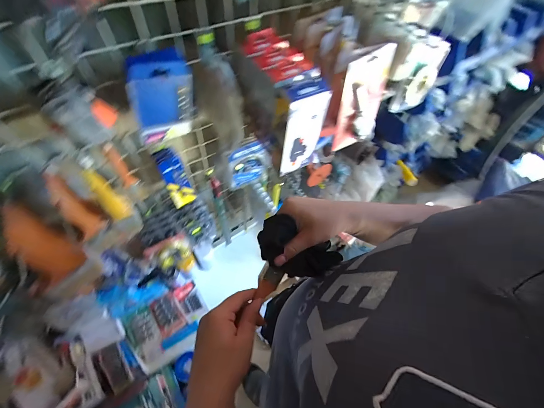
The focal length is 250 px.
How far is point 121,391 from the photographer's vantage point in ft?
2.627

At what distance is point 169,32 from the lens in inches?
16.19

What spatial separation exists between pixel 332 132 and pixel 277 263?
1.397ft

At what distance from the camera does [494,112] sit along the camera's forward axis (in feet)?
4.142

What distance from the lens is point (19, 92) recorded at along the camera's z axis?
0.355 meters

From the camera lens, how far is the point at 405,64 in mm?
567

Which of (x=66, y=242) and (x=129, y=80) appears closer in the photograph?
(x=129, y=80)

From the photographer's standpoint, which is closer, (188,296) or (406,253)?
(406,253)

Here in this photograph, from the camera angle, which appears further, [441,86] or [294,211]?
[441,86]

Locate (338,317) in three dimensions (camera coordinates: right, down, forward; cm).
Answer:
(6.6, 11.3, 24.7)

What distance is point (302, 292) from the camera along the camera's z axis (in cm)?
37.3

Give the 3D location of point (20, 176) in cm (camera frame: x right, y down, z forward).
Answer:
(-43.2, -4.7, 42.7)

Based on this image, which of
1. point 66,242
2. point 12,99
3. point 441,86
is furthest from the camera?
point 441,86

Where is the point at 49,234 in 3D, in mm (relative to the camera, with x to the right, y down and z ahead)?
(-404, 56, 452)

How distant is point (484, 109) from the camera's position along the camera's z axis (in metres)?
1.227

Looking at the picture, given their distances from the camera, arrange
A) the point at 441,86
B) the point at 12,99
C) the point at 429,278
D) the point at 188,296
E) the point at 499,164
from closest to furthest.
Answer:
the point at 429,278 → the point at 12,99 → the point at 441,86 → the point at 188,296 → the point at 499,164

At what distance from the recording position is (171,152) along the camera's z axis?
0.570 meters

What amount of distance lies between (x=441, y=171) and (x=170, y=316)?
1.675m

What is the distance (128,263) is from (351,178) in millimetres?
857

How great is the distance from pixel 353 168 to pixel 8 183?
971mm

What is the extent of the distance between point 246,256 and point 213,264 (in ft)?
0.503

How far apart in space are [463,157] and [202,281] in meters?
1.588

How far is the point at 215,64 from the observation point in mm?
446
